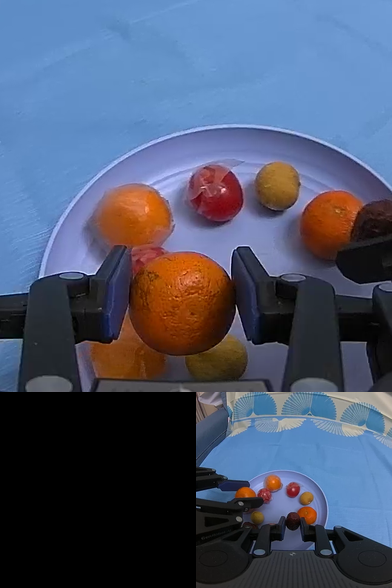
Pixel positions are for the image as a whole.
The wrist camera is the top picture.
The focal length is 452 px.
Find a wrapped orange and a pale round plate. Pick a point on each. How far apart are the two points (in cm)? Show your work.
Wrapped orange: pixel (132, 215), depth ≈ 22.0 cm
Pale round plate: pixel (319, 161), depth ≈ 25.9 cm
Offset in the image plane ≈ 10.8 cm
Depth offset = 25.9 - 22.0 = 3.9 cm
Distance = √(offset in the image plane² + depth offset²) = √(10.8² + 3.9²) = 11.5 cm
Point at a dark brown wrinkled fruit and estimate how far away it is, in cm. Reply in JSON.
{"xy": [376, 219], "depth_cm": 17.1}
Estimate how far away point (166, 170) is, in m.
0.266
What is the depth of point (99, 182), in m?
0.248
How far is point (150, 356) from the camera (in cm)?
17.7
